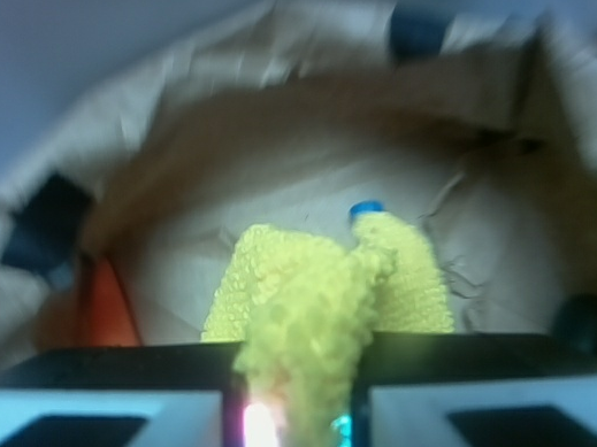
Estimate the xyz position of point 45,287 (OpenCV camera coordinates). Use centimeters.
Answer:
(-11.8, 3.0, 16.7)

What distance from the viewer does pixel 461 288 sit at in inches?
8.24

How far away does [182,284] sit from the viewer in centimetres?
22.7

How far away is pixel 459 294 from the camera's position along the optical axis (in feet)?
0.69

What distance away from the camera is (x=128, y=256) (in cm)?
22.9

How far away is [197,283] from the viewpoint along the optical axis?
22.8cm

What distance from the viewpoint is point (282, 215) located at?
23.2 centimetres

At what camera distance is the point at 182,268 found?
229 mm

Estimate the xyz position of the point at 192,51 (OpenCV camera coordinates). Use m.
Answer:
(-0.037, -0.061, 0.132)

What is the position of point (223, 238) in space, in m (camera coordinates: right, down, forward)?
(-0.046, 0.009, 0.232)

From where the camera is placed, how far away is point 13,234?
15.0 cm

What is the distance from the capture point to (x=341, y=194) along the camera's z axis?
0.23 meters
